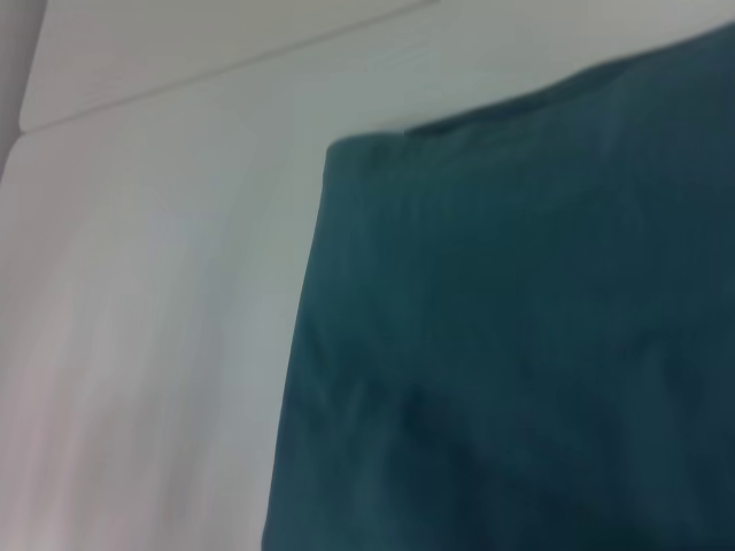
Query: Which one's nearer, the shirt at x=530, y=346 or the spot at pixel x=137, y=350?
Result: shirt at x=530, y=346
Query: Camera-to-spot at pixel x=532, y=183 range? In m, please. Just the number.
Result: 0.324
Query: Can you tell me which is farther away, the spot at pixel x=99, y=69 or the spot at pixel x=458, y=413?
Result: spot at pixel x=99, y=69
Query: Estimate depth: the spot at pixel x=482, y=440. In m, please. Just the number.
Result: 0.308
